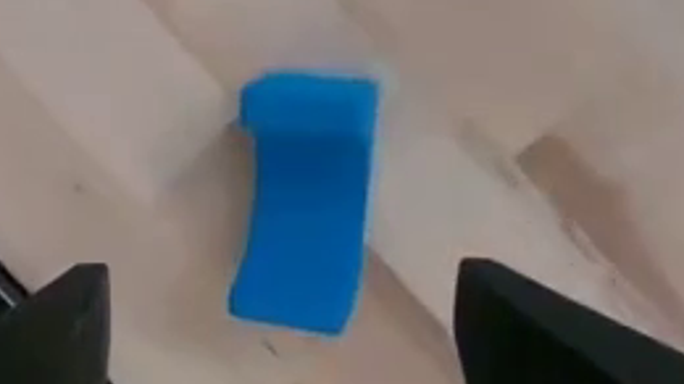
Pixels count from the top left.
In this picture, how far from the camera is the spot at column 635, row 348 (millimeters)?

~85 millimeters

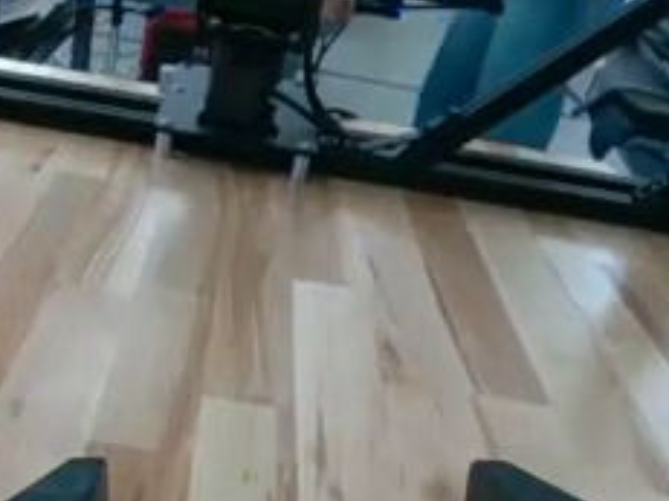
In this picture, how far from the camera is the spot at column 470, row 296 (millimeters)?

~589 millimeters

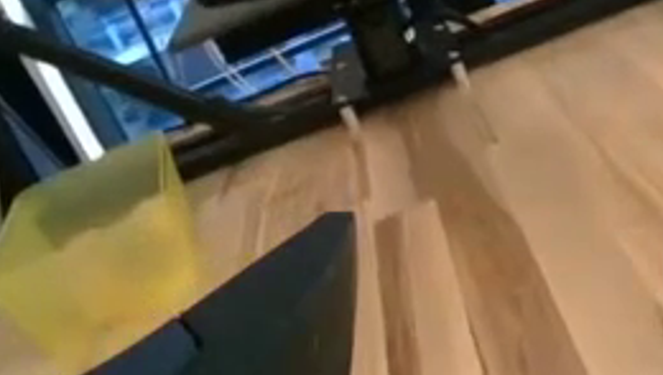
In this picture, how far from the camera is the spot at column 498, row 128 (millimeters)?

~617 millimeters

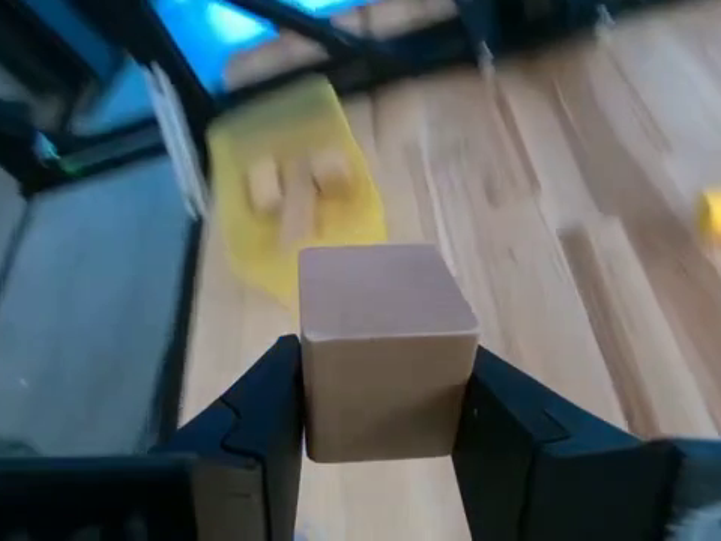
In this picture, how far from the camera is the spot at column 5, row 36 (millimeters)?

~2480 millimeters

